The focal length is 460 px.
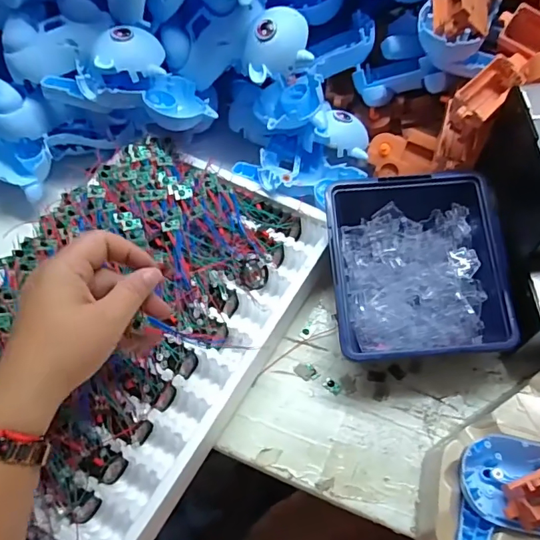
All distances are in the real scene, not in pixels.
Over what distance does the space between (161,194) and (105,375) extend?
0.577ft

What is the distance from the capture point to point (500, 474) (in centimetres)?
30.8

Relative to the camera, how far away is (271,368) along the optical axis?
0.420m

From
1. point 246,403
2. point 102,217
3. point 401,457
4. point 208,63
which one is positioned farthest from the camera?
point 208,63

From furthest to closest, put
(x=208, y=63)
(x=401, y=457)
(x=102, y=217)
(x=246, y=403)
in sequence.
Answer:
(x=208, y=63) → (x=102, y=217) → (x=246, y=403) → (x=401, y=457)

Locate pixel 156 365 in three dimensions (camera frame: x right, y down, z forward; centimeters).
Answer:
(-9.4, 8.3, 39.2)

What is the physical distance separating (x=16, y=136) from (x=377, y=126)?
1.245ft

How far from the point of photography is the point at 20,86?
0.512 m

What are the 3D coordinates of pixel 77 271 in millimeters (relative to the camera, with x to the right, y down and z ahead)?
(-120, 4, 306)

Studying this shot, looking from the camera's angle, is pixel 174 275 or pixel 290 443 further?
pixel 174 275

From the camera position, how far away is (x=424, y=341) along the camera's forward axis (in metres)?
0.388

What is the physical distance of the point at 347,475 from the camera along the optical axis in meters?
0.359

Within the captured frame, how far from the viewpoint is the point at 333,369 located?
410 millimetres

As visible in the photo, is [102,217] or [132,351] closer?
[132,351]

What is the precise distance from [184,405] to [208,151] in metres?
0.317

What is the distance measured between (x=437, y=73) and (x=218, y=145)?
255 millimetres

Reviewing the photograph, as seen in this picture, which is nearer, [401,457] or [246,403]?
[401,457]

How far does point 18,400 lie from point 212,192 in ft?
0.873

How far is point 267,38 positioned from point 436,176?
0.198 m

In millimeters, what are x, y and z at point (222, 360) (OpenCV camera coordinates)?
(-40, 80, 395)

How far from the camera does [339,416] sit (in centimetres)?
38.6

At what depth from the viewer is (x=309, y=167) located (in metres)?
0.516

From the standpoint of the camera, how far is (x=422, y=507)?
335mm
